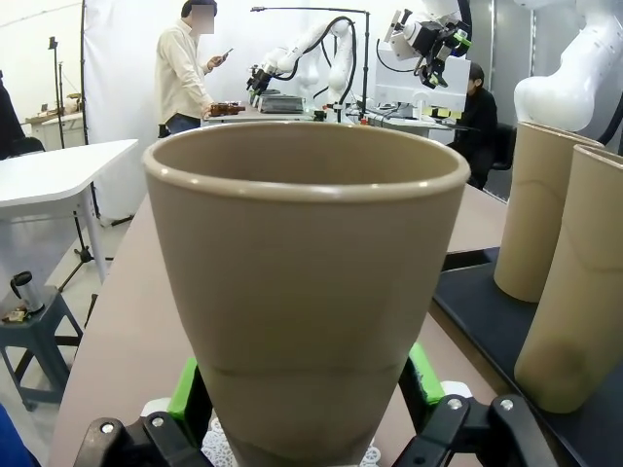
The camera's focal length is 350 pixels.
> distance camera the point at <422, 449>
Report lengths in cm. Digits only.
7.4
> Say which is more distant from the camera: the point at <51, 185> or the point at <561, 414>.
point at <51, 185>
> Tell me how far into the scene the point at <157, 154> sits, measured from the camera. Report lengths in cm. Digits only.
7.9
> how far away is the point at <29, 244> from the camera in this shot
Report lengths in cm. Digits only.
211.6
